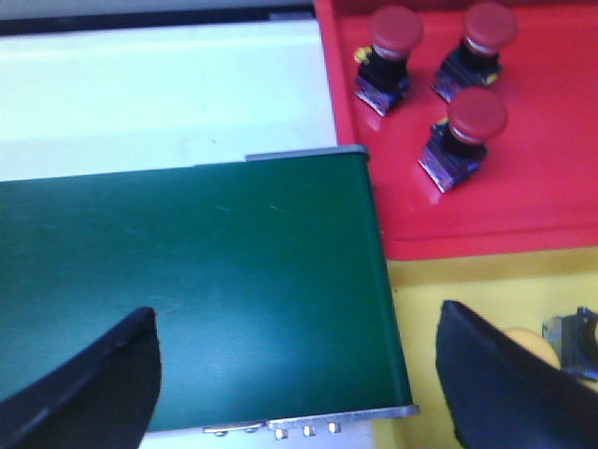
From fingertips to the yellow tray at (x=467, y=282), what's the distance? (in cm)

around 24.7 cm

The red tray at (x=523, y=179) is how far from the camera? (in cm)

around 36.5 cm

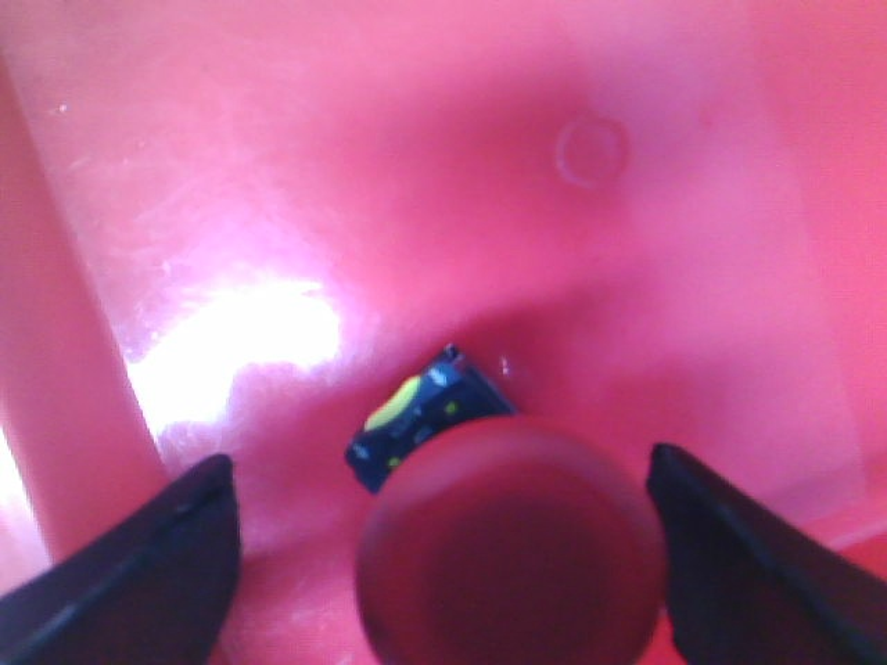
From fingertips to the red tray at (x=416, y=180), what's the distance? (in cm)

around 7.6 cm

The red button at (x=505, y=547) is how far from the camera? (in cm)

around 8.1 cm

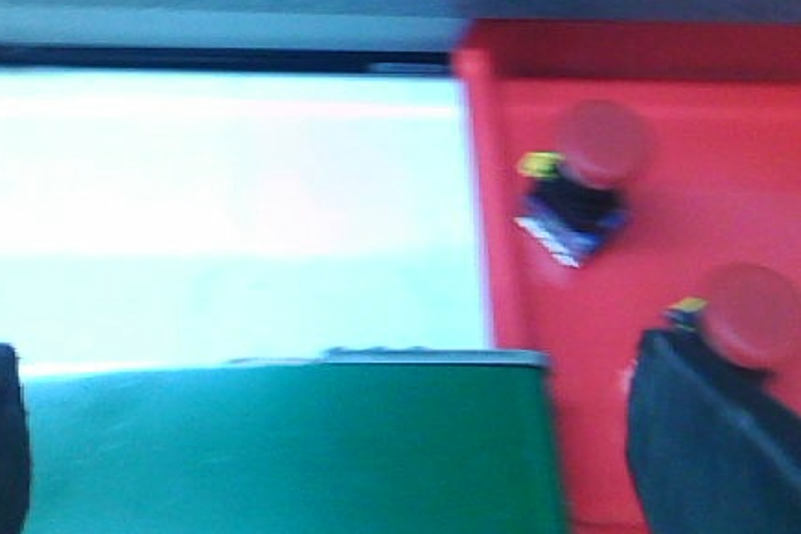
From fingertips to the red plastic tray at (x=772, y=107), what's the distance? (in cm)

around 40.7 cm

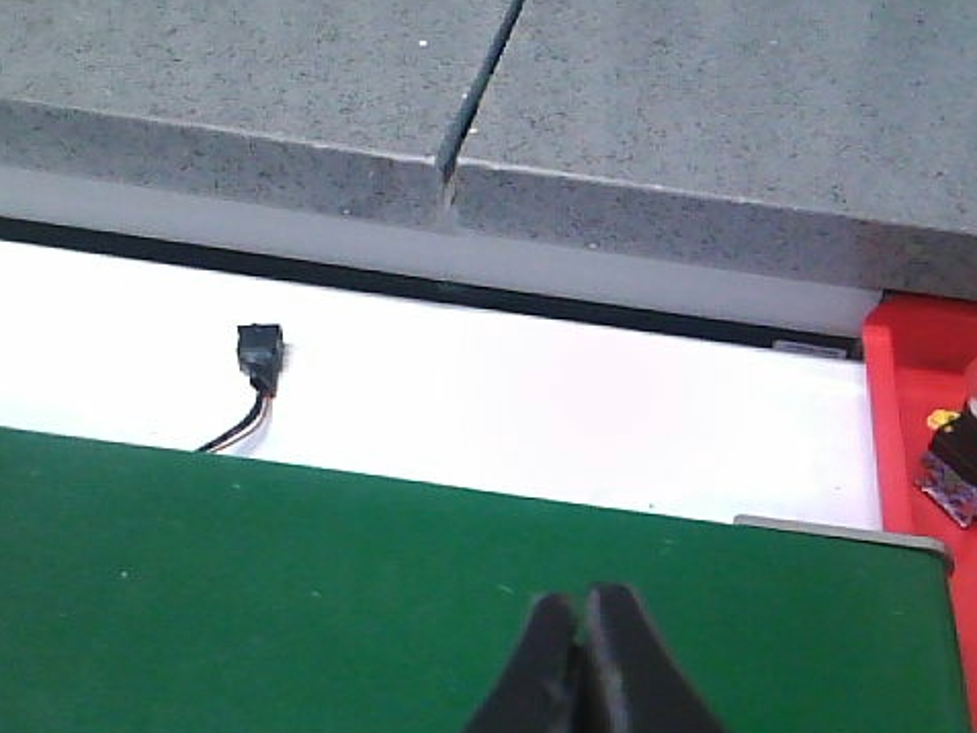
From fingertips to the red tray at (x=912, y=602), what's the distance? (in cm)

around 26.4 cm

